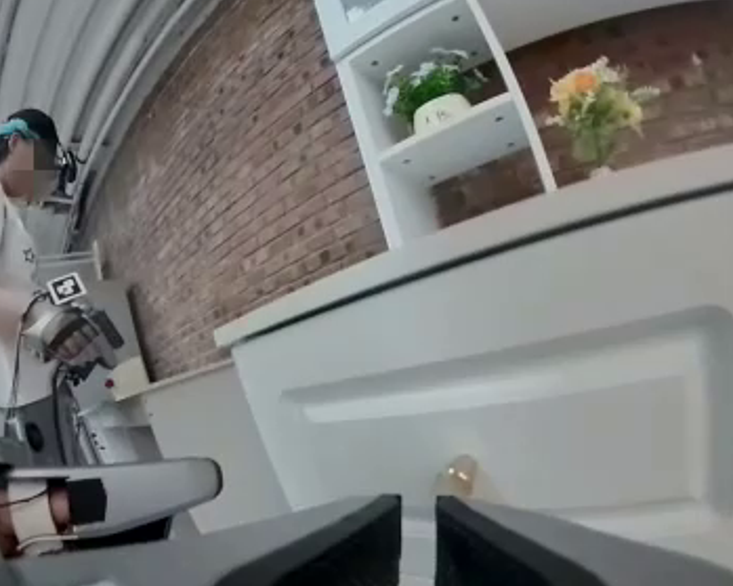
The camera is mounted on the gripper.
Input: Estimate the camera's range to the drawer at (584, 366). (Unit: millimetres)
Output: ~117 millimetres
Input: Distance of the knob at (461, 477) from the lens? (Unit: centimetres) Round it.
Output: ~15 centimetres
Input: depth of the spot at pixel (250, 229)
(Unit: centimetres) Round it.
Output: ~126 centimetres
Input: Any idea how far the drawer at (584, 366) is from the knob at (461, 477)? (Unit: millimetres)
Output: ~91 millimetres
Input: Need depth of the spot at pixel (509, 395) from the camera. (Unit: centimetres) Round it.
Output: ~14 centimetres
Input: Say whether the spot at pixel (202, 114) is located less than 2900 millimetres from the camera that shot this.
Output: Yes
